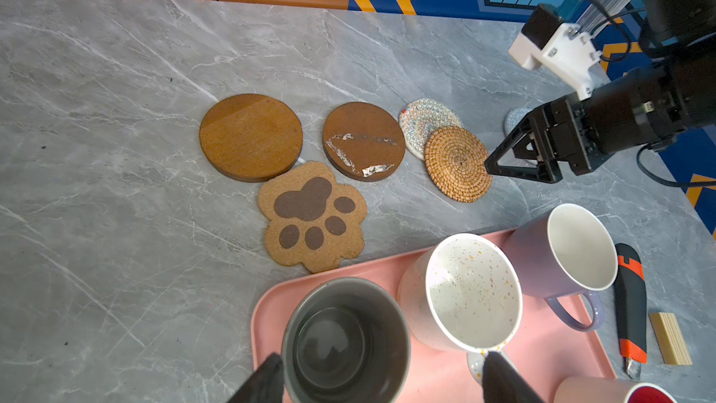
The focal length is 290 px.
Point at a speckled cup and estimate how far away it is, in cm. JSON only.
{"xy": [458, 290], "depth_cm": 32.4}
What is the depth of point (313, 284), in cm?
29.4
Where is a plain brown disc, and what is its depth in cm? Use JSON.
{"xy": [251, 135], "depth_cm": 33.0}
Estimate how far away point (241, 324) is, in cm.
26.8
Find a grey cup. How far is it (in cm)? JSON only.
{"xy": [345, 343], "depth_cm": 27.7}
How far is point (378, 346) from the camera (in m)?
0.247
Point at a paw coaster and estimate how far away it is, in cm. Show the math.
Position in the image: (314, 210)
Opposite edges: (305, 163), (323, 271)
Size in pixels = √((323 − 305)² + (271 − 163)²) = 109 px
Physical size ≈ 12.0 cm
Distance = focal length × physical size / size in pixels = 290 × 12.0 / 109 = 31.9 cm
